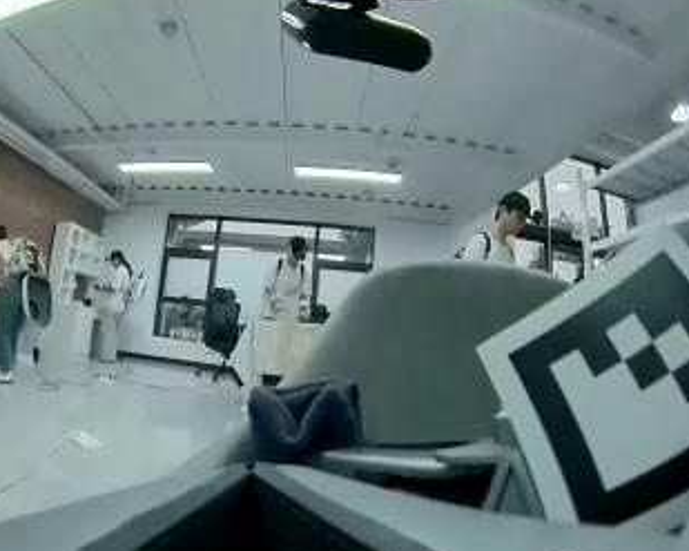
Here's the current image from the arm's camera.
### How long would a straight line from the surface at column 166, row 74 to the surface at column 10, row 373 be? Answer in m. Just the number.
3.078

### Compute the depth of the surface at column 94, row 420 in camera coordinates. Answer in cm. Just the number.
163.8

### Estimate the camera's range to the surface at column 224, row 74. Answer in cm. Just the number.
267.0

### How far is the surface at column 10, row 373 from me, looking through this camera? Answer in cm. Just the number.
184.4

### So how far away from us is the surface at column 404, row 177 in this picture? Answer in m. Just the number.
4.697

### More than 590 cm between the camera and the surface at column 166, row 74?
nope

